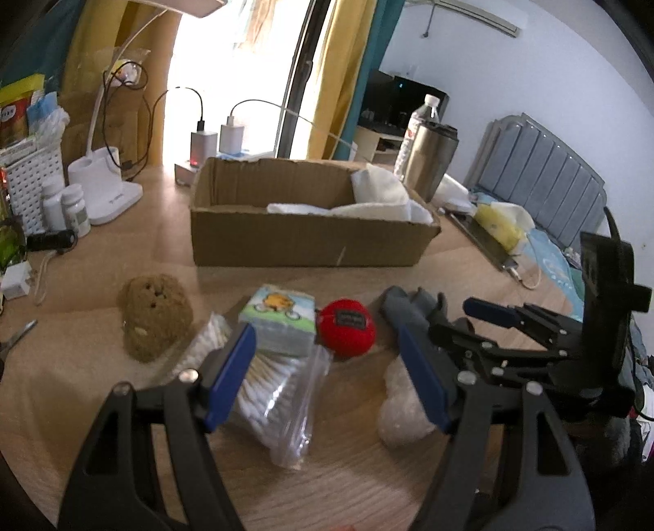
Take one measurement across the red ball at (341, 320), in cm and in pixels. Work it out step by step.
Actual size ≈ 4.7 cm
Opposite edges: (335, 300), (354, 357)
Size in the image = √((354 − 335)² + (357 − 300)²) = 60 px
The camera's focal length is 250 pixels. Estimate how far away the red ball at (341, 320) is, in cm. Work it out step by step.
Distance = focal length × actual size ÷ size in the image = 250 × 4.7 ÷ 60 = 19.6 cm
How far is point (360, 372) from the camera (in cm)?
18.0
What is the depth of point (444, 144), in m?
0.389
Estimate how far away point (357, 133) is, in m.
1.227
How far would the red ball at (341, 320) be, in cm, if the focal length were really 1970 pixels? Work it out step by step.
Distance = focal length × actual size ÷ size in the image = 1970 × 4.7 ÷ 60 = 154.3 cm
